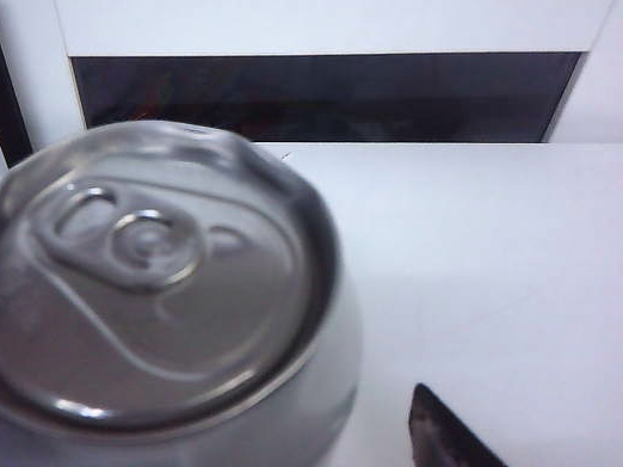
Question: The can left of the gripper?
Answer: Yes.

Question: Along the approach axis only, how far from the fingertips to the can? I need it in centimeters.
Answer: 9 cm.

